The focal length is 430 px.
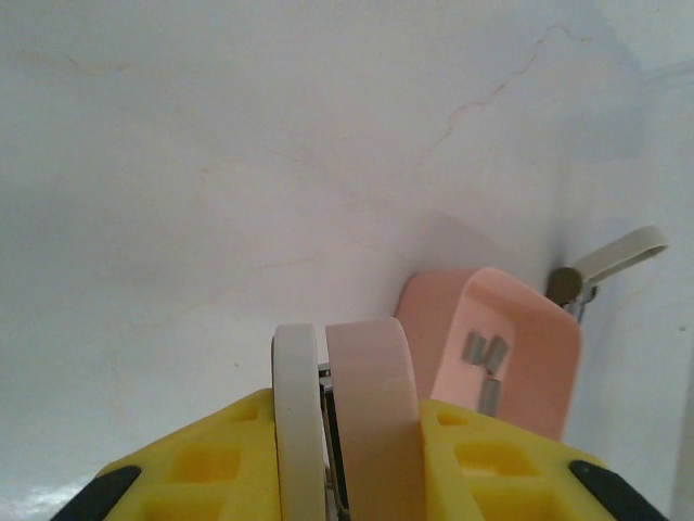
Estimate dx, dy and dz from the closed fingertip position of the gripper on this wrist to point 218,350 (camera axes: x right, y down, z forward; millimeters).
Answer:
(-53, 1, 77)

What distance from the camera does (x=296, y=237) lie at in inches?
7.43

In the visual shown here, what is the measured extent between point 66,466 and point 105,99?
123 mm

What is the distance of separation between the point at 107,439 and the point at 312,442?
4.37 inches

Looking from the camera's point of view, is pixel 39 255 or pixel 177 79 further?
pixel 177 79

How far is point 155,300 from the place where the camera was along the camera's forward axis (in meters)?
0.155

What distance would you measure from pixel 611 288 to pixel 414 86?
0.294 meters

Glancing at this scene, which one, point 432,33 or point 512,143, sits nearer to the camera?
point 432,33

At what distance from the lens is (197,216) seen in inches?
6.38

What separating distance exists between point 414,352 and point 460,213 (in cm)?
9.5

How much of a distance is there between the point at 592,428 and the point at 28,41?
47.1 centimetres

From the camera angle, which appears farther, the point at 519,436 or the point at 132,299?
the point at 132,299

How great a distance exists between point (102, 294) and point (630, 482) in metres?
0.550

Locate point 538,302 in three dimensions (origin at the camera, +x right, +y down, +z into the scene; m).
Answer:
(0.112, 0.025, 0.249)

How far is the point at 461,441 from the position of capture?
0.071m

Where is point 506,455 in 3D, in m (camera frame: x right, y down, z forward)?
(0.027, 0.033, 0.071)

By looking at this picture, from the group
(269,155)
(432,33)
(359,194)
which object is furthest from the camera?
(432,33)

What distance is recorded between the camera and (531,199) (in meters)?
0.301

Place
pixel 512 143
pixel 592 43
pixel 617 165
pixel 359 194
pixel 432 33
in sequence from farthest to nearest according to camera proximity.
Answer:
pixel 617 165
pixel 592 43
pixel 512 143
pixel 432 33
pixel 359 194

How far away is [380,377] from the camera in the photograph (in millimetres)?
80

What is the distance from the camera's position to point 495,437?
72mm

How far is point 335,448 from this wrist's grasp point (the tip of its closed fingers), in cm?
1.3

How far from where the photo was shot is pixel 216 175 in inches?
6.51

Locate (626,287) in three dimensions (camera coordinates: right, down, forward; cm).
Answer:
(27.3, 2.7, 41.5)

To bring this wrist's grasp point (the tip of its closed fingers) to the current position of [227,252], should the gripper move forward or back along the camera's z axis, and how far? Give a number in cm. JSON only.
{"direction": "forward", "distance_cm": 7.6}

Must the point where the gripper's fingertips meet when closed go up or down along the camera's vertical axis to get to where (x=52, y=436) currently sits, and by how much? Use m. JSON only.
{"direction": "down", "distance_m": 0.023}

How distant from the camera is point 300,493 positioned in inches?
2.90
